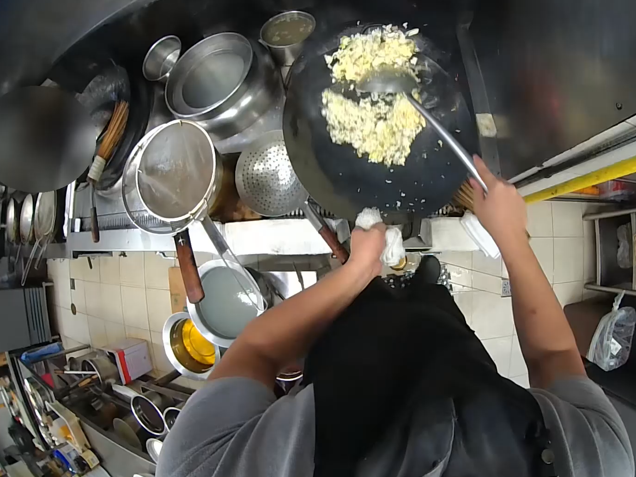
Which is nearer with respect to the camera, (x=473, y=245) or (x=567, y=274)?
(x=473, y=245)

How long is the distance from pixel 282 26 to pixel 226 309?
942 mm

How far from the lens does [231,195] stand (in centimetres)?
78.5

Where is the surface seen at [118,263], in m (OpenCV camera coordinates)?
(-1.399, 0.169, 1.604)

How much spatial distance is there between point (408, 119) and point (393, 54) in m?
0.18

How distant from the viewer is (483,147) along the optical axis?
2.190ft

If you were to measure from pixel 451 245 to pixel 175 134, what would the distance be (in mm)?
766

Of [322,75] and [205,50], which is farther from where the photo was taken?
[205,50]

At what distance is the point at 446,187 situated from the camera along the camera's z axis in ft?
1.96

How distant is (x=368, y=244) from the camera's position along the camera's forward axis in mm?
506

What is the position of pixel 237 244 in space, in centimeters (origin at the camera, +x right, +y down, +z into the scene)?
(-22.0, 1.6, 75.1)

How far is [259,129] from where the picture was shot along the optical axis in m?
0.87

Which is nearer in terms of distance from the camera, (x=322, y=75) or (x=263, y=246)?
(x=322, y=75)

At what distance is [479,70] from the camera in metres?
0.67

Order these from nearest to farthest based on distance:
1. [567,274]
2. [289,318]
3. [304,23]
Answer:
[289,318] < [304,23] < [567,274]

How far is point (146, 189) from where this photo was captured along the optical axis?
24.55 inches

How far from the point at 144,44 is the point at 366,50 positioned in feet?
2.80

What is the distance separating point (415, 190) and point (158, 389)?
1019 mm

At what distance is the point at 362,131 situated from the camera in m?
0.66

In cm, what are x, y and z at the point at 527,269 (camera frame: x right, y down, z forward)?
(32.4, 5.0, 35.5)

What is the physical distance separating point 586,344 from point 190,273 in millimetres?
1730

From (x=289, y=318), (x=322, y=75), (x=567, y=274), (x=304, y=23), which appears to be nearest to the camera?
(x=289, y=318)

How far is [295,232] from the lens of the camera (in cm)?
73.1
